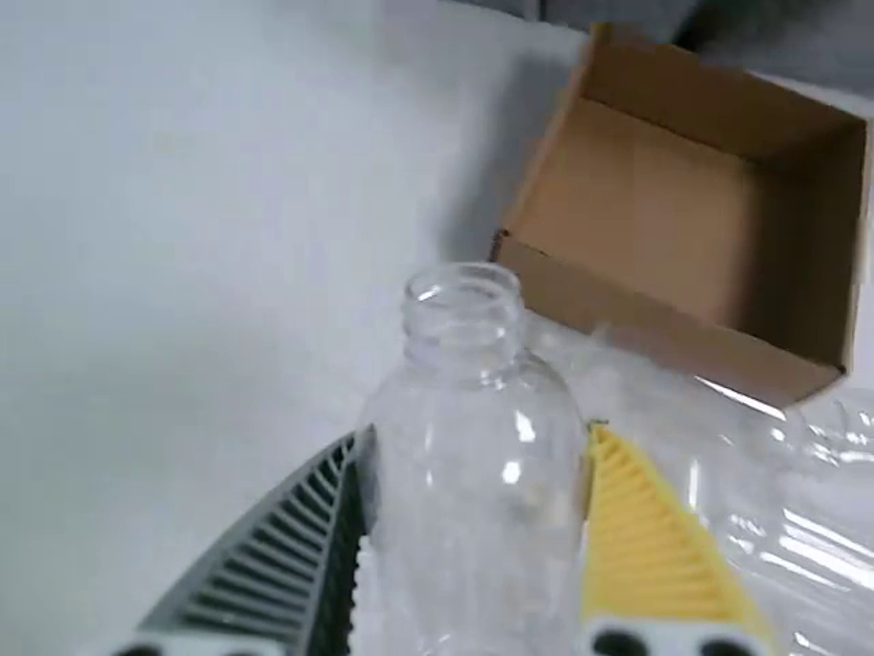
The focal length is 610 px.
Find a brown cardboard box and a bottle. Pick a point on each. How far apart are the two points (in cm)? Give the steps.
Brown cardboard box: at (687, 215), depth ≈ 34.5 cm
Bottle: at (432, 440), depth ≈ 11.4 cm
Offset in the image plane ≈ 16.4 cm
Depth offset = 34.5 - 11.4 = 23.1 cm
Distance = √(offset in the image plane² + depth offset²) = √(16.4² + 23.1²) = 28.3 cm
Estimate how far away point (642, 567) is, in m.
0.09
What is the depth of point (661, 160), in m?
0.36
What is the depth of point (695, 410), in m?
0.29
